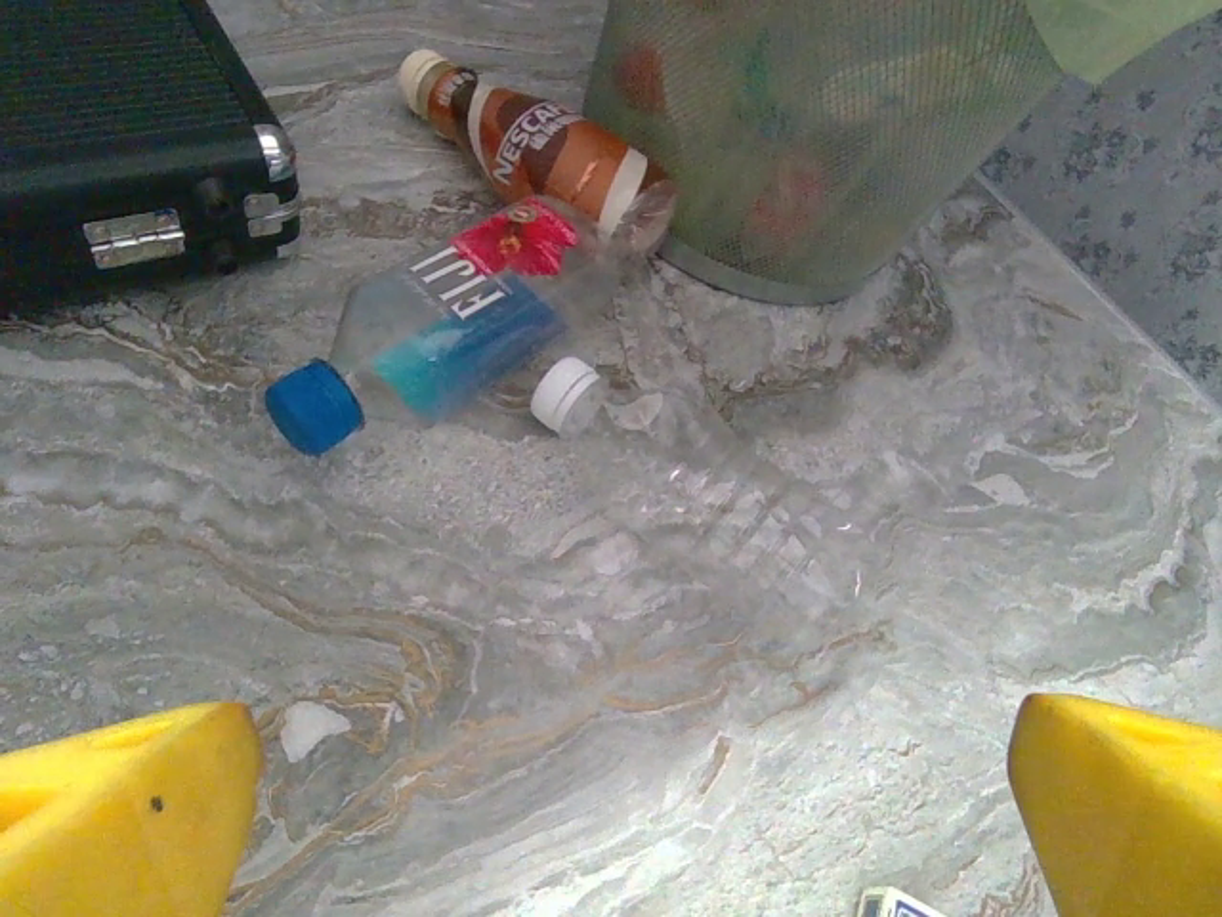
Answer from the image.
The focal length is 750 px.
I'd like to know the width of the blue cap located at 312,402. Reply in plain English.
The real-world width of the blue cap located at 312,402 is close to 3.0 centimeters.
Can you estimate how wide the blue-capped bottle located at 451,319 actually is? Reply in plain English.
A gripper closing on the blue-capped bottle located at 451,319 needs an opening of about 6.3 centimeters.
Which is closer: the orange-brown bottle located at 537,148, the blue cap located at 312,402? Reply in plain English.
Weighing the orange-brown bottle located at 537,148 against the blue cap located at 312,402 for camera distance, the nearer is the blue cap.
how long the blue-capped bottle located at 451,319 in real life
Reply in plain English.
The physical length of the blue-capped bottle located at 451,319 comes to roughly 15.9 centimeters.
